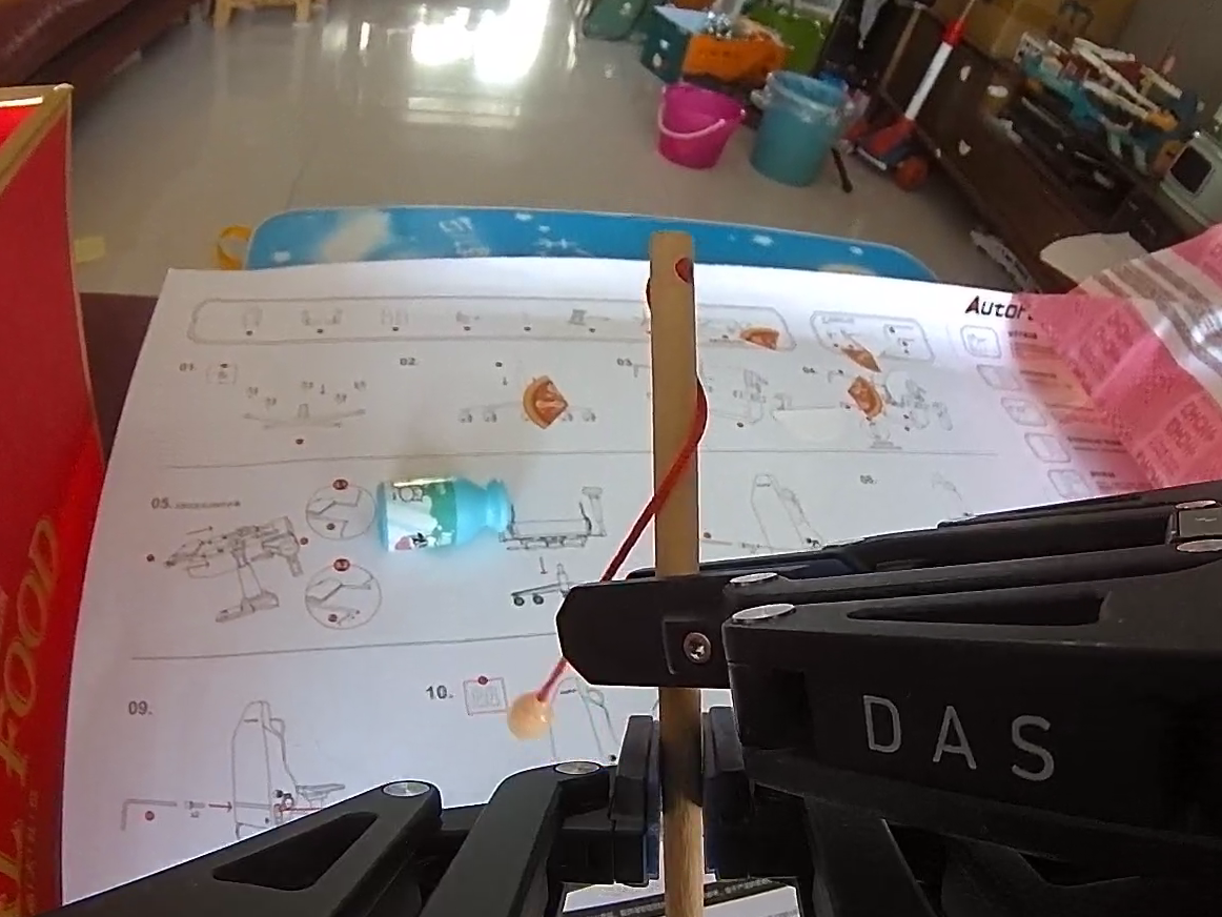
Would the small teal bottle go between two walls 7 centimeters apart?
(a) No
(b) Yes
(b) Yes
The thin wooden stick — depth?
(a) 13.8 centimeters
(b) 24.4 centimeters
(a) 13.8 centimeters
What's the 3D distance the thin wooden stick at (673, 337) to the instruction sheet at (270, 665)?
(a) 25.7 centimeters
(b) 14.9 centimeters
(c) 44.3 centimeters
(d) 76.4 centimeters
(a) 25.7 centimeters
